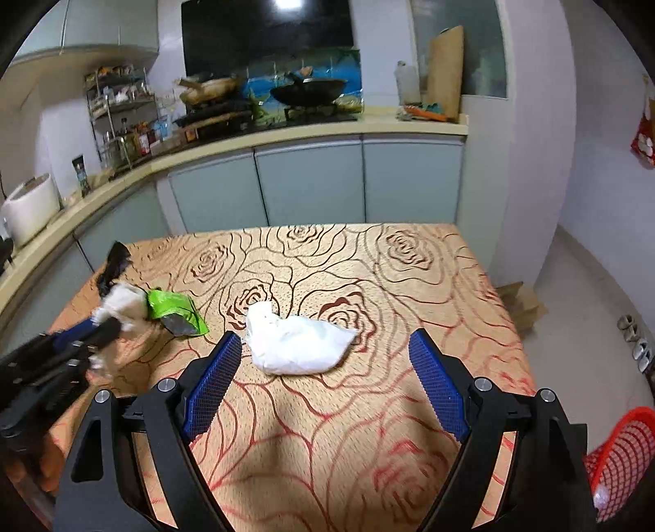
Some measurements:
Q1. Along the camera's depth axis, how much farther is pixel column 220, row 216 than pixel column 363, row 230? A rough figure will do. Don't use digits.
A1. fifty-five centimetres

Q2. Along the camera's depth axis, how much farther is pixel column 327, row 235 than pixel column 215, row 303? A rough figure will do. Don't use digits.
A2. eight centimetres

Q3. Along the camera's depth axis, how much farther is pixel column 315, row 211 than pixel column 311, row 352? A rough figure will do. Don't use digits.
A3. seventy-two centimetres

